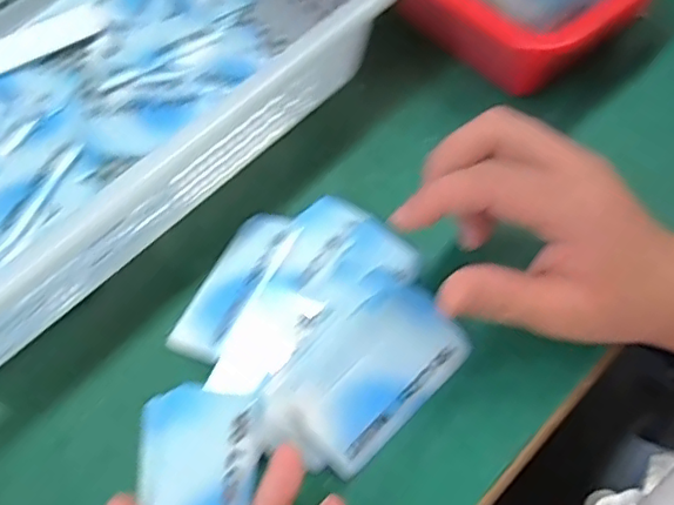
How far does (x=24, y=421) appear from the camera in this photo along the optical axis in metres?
0.315

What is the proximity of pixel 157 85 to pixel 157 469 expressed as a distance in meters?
0.255

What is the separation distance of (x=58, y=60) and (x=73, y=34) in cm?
2.1

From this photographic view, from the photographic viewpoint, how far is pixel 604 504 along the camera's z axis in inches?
12.92

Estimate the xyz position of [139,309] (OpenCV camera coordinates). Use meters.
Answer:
(-0.099, 0.029, 0.339)

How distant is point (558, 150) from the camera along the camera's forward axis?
0.273m

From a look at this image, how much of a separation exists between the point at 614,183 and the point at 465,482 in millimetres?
144

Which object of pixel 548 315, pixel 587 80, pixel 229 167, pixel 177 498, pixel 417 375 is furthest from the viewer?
pixel 587 80

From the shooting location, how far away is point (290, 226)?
13.86 inches

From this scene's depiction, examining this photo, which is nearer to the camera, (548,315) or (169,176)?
(548,315)

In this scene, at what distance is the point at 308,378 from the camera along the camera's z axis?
30.0 centimetres

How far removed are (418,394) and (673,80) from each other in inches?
10.86

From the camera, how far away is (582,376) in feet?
1.014

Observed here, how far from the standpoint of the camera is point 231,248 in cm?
35.7

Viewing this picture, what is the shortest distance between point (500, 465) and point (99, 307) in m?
0.206

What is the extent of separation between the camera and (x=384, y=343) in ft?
1.015

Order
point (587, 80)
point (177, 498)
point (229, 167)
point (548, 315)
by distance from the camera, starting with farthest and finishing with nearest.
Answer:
point (587, 80), point (229, 167), point (548, 315), point (177, 498)

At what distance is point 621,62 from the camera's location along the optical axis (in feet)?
1.408

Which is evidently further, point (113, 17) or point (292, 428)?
point (113, 17)

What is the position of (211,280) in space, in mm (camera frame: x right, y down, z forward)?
(-65, 14, 350)

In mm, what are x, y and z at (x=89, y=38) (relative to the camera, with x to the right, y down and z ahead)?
(-161, -139, 438)

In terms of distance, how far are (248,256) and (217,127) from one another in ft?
0.220

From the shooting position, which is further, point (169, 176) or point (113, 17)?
point (113, 17)
